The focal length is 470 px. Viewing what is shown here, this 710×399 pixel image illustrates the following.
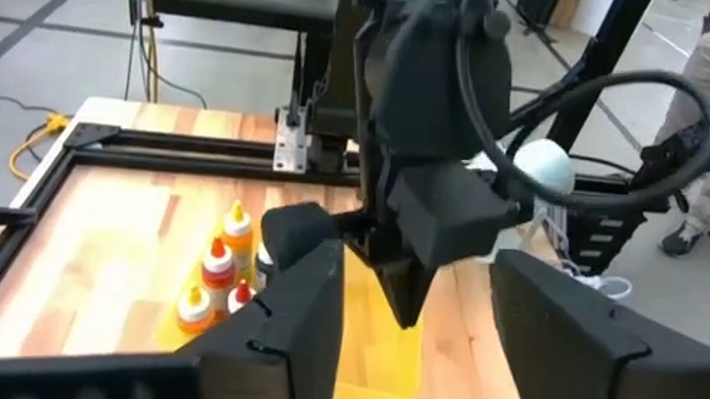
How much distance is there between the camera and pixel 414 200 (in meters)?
0.257

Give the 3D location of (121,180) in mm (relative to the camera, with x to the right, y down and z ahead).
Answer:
(-333, -27, 683)

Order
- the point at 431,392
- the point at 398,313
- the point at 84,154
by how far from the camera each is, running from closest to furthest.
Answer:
the point at 398,313 < the point at 431,392 < the point at 84,154

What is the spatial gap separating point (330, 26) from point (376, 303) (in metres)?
0.591

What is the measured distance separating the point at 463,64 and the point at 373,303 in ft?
1.437

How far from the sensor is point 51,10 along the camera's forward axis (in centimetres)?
279.9

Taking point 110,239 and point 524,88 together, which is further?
point 524,88

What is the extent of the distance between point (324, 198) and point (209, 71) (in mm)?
2121

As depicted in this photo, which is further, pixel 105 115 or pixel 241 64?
pixel 241 64

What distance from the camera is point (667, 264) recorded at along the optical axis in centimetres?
202.9

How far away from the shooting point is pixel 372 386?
514 mm

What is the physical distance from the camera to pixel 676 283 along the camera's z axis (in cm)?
194.3

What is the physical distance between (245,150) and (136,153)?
159 millimetres

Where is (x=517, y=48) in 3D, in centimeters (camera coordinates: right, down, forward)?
(130.1, -120.9, 361.1)

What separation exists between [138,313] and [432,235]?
1.370ft

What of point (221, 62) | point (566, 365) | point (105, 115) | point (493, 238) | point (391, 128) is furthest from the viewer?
point (221, 62)

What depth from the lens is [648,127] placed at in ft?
9.850

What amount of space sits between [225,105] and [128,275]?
75.07 inches

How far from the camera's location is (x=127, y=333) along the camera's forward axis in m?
0.516

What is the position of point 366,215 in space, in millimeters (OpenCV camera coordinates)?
(8, 10, 307)

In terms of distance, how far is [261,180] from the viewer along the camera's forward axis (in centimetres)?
73.2

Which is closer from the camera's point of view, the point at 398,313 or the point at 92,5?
the point at 398,313

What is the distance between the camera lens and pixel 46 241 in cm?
58.8
